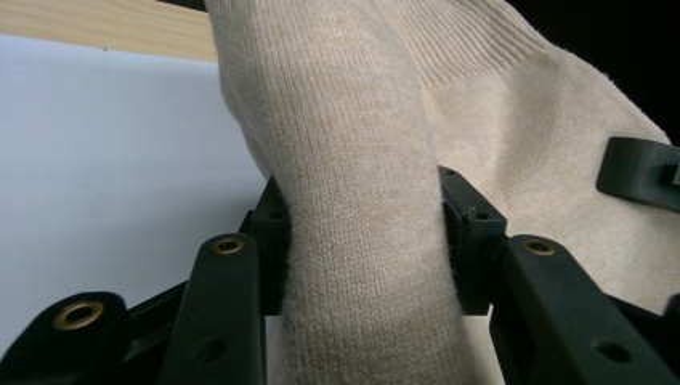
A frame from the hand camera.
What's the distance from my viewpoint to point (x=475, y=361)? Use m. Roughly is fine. 0.07 metres
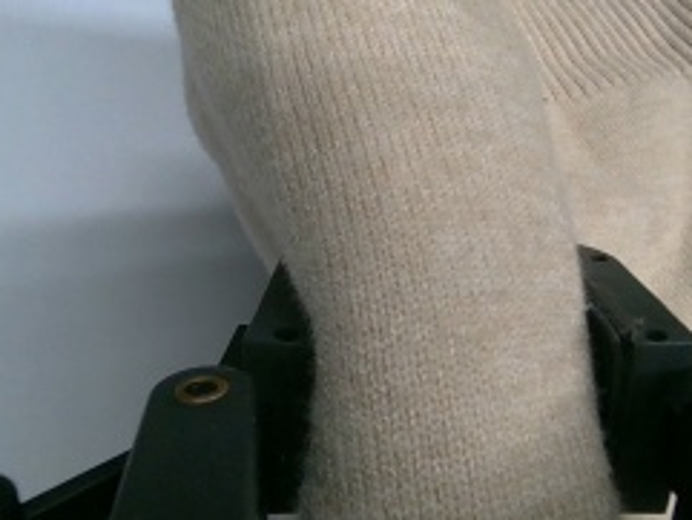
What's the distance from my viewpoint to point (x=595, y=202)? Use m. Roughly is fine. 0.14 metres
